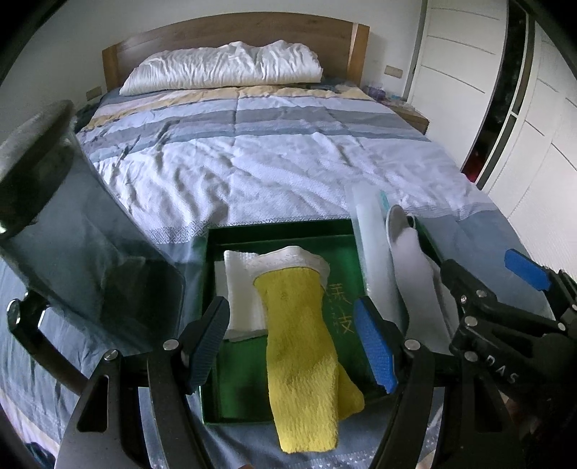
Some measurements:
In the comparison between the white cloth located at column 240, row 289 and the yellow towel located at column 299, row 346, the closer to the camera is the yellow towel.
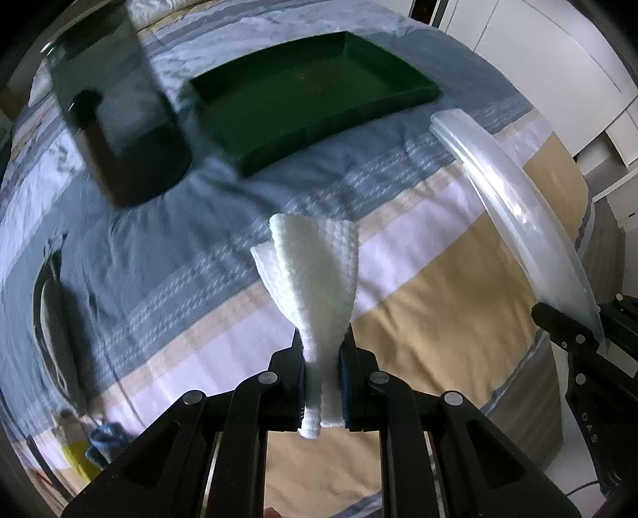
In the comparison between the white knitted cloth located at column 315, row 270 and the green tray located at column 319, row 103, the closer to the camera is the white knitted cloth.
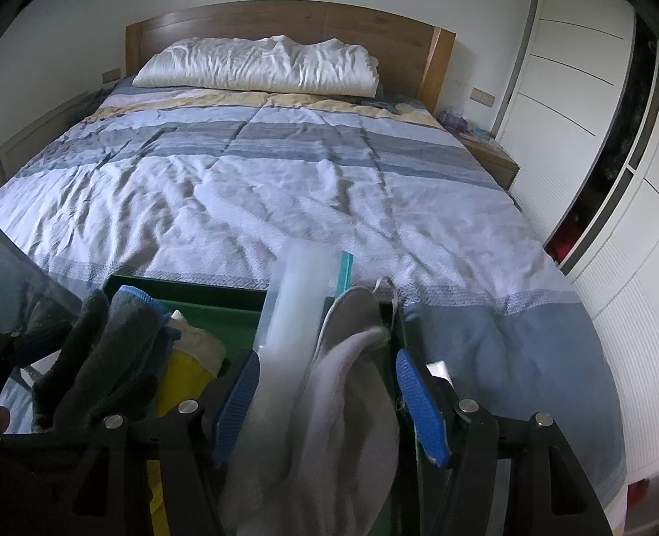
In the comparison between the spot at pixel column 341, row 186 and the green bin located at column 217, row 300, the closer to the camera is the green bin located at column 217, row 300.
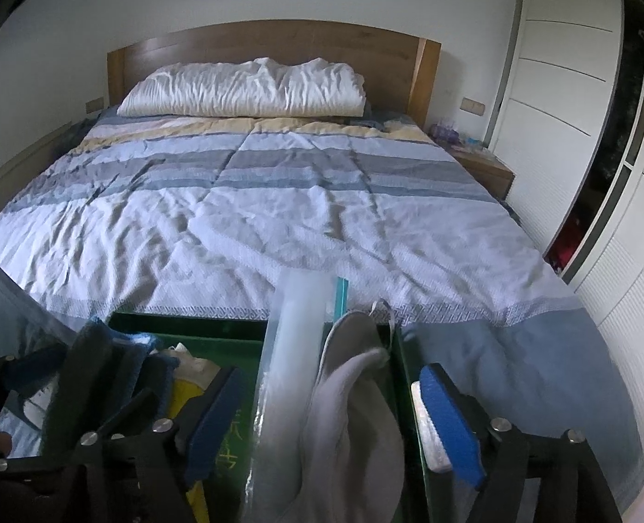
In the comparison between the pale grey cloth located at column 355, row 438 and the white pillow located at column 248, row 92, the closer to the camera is the pale grey cloth.
